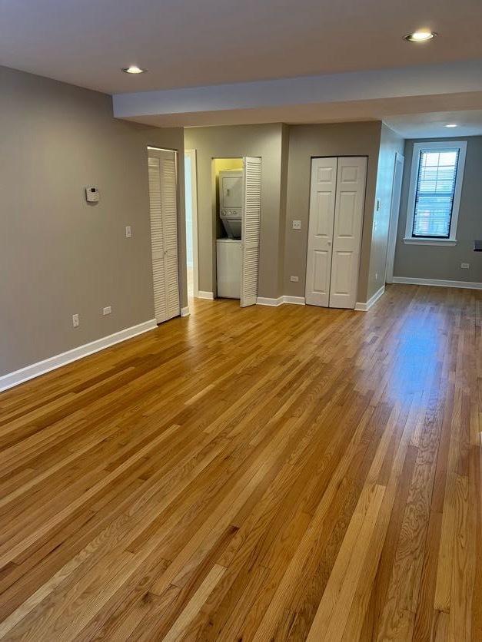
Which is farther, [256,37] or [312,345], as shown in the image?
[312,345]

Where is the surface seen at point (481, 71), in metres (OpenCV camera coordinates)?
(1.64, -1.71, 3.04)

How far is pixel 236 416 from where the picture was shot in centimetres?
328

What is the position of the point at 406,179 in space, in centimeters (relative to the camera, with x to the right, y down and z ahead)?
(305, -262, 823)

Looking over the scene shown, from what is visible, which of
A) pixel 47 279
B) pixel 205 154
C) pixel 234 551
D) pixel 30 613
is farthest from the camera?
pixel 205 154

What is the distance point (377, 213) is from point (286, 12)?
14.4 ft

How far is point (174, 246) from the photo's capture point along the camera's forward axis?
18.7 feet

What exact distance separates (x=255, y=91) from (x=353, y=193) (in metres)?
2.74

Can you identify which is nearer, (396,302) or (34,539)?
(34,539)

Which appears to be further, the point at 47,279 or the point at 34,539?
the point at 47,279

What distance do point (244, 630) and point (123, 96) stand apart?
441 centimetres

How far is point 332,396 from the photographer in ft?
11.9

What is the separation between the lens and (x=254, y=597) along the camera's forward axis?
1792 millimetres

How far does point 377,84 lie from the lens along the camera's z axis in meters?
3.36

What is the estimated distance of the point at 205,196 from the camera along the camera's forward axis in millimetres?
6582

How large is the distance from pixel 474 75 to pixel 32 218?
11.5ft

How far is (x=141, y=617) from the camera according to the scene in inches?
67.0

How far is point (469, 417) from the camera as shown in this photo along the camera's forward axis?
3309mm

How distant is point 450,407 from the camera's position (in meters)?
3.45

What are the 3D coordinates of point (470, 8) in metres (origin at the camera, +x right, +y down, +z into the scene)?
(1.15, -1.57, 2.24)

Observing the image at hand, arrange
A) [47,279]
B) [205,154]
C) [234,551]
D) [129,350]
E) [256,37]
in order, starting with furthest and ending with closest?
1. [205,154]
2. [129,350]
3. [47,279]
4. [256,37]
5. [234,551]

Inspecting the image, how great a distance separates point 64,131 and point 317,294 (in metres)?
4.05

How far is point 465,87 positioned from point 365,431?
8.21 ft
